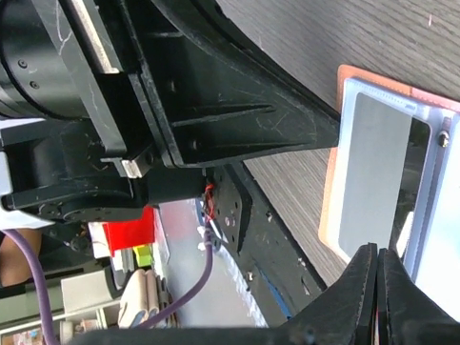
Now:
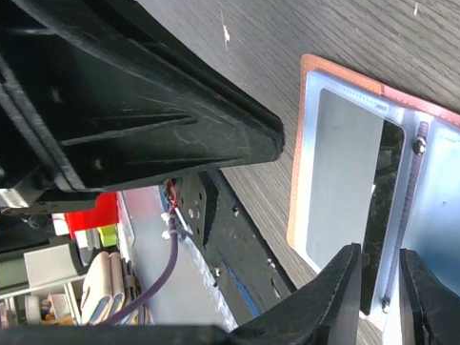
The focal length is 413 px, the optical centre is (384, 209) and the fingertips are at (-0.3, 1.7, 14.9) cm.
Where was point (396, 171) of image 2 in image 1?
[423, 163]
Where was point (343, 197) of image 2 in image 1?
[373, 190]
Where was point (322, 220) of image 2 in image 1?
[354, 213]
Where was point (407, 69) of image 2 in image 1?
[423, 71]
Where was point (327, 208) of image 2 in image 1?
[358, 201]
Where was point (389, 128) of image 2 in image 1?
[416, 125]
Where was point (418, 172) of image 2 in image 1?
[442, 163]
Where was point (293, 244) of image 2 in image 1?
[325, 239]
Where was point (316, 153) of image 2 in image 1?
[351, 151]
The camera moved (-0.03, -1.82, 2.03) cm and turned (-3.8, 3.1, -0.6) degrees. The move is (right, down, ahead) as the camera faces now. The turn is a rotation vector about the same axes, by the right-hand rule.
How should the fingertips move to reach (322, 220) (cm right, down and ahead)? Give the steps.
Same point in image 1: (354, 213)
Lens distortion: small
With the camera's turn undone = (354, 213) rotated by (3.8, -3.1, 0.6) degrees = (331, 185)
Disparity in y = 185 - 220 = -35 px
Pixels from centre = 185 - 209 = -24 px
Depth = (focal length * move down - pixels from centre * move ahead) / disparity = (413 * (-1.82) - (-24) * 2.03) / (-35) = (-751.66 - (-48.72)) / (-35) = -702.94 / (-35) = 20.1 cm
Right of the camera = (x - centre x) * depth / focal length = (322 - 384) * 20.1 / 413 = -3.0 cm
Down from the camera = (y - centre y) * depth / focal length = (220 - 209) * 20.1 / 413 = 0.5 cm
From the fingertips = (right, down, depth) - fingertips = (-3.0, 0.5, 20.1) - (-0.3, 1.7, 14.9) = (-2.7, -1.2, 5.2) cm
If I closed now, would that point be between the fingertips? no
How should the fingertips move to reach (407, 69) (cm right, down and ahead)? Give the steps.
Same point in image 1: (423, 71)
Lens distortion: small
With the camera's turn undone = (423, 71) rotated by (3.8, -3.1, 0.6) degrees = (403, 41)
Disparity in y = 41 - 69 = -28 px
Pixels from centre = 41 - 209 = -168 px
Depth = (focal length * move down - pixels from centre * move ahead) / disparity = (413 * (-1.82) - (-168) * 2.03) / (-28) = (-751.66 - (-341.04)) / (-28) = -410.62 / (-28) = 14.7 cm
Right of the camera = (x - centre x) * depth / focal length = (407 - 384) * 14.7 / 413 = 0.8 cm
Down from the camera = (y - centre y) * depth / focal length = (69 - 209) * 14.7 / 413 = -5.0 cm
From the fingertips = (right, down, depth) - fingertips = (0.8, -5.0, 14.7) - (-0.3, 1.7, 14.9) = (1.1, -6.7, -0.2) cm
If I closed now, would that point be between the fingertips? no
